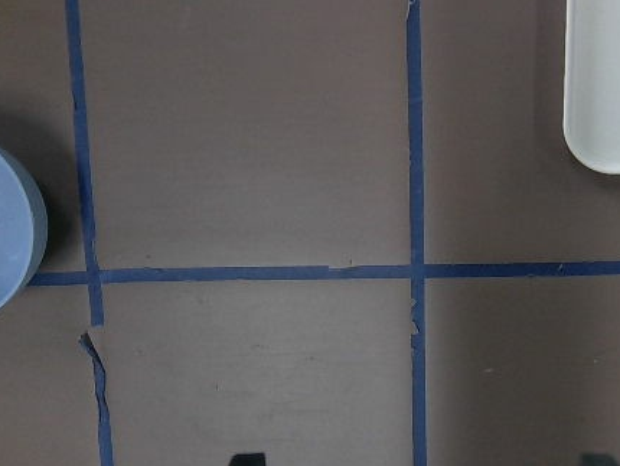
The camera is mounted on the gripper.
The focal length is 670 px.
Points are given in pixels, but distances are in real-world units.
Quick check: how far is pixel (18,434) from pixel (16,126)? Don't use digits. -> twenty-four centimetres
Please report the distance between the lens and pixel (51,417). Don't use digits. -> fifty-three centimetres
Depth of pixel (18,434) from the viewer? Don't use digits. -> fifty-four centimetres
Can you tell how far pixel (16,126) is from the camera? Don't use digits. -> fifty-one centimetres
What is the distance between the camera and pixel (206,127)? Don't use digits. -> forty-nine centimetres
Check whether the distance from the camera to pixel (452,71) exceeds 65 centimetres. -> no
